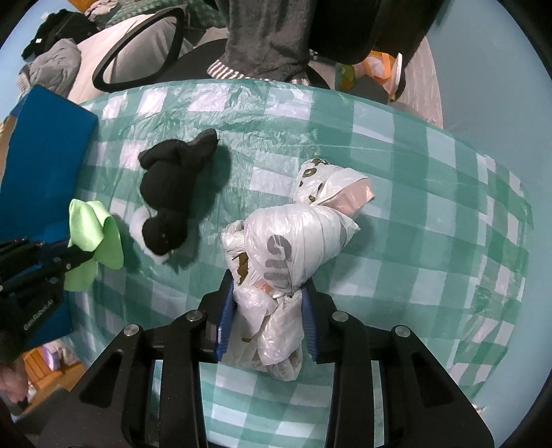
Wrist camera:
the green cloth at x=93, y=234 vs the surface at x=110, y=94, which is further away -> surface at x=110, y=94
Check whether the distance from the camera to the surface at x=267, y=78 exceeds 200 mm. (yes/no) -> yes
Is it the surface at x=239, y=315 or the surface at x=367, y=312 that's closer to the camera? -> surface at x=239, y=315
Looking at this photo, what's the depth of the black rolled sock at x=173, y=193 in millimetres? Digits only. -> 127
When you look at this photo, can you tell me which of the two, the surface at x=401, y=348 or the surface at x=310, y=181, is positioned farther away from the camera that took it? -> surface at x=310, y=181
